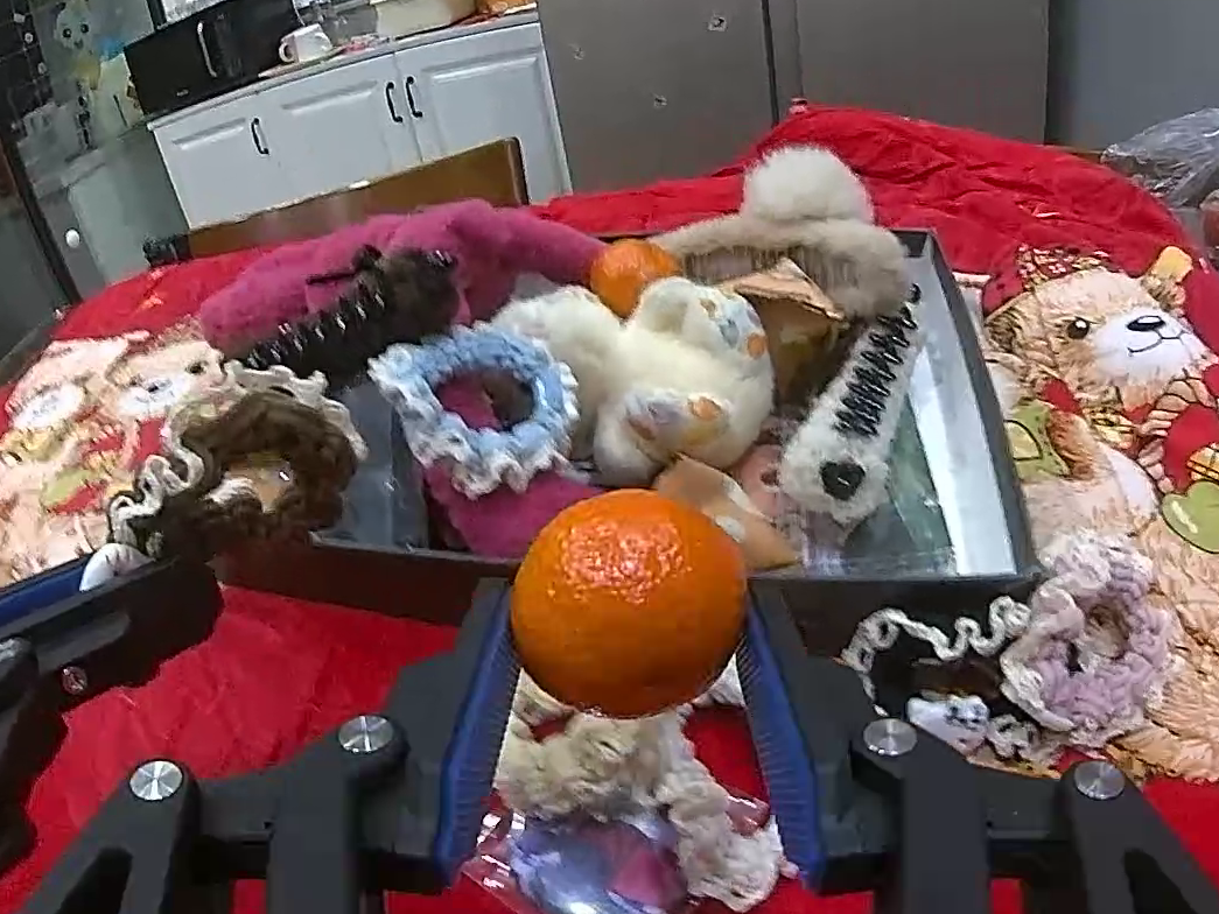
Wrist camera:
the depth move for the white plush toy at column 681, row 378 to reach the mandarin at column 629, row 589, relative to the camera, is closer
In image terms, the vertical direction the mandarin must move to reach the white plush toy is up.
